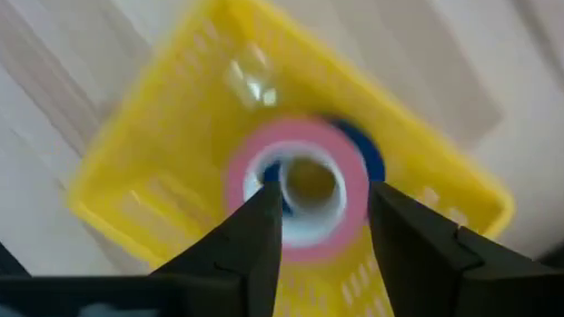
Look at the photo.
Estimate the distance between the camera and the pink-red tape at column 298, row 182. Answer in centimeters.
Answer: around 19.9 centimeters
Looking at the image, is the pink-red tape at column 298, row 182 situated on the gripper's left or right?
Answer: left
